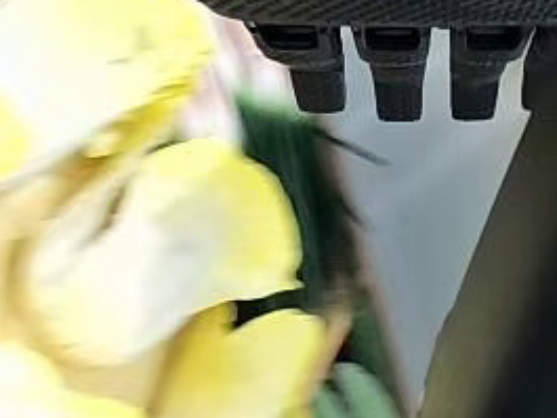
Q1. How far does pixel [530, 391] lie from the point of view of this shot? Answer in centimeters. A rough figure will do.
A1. About 5 cm

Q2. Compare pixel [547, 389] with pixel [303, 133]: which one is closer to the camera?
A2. Pixel [547, 389]

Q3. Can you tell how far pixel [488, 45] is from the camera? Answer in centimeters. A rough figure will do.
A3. About 13 cm

